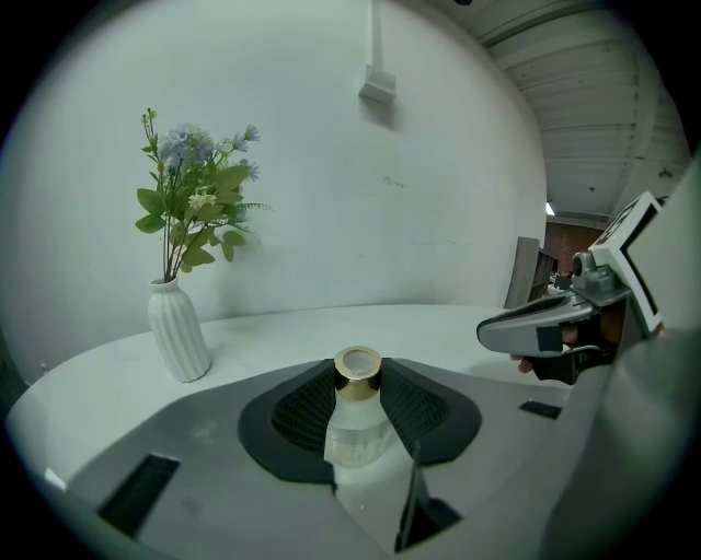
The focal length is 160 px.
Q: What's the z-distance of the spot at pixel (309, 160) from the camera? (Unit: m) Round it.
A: 0.28 m or so.
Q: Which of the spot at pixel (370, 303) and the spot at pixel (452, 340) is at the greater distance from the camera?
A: It would be the spot at pixel (370, 303).
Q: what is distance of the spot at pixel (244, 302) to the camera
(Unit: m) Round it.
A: Close to 0.30 m.
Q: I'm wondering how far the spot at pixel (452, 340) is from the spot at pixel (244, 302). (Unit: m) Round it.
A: My estimate is 0.41 m.
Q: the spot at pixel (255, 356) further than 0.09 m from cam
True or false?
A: True.
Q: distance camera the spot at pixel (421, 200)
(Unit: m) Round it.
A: Estimated at 0.40 m.
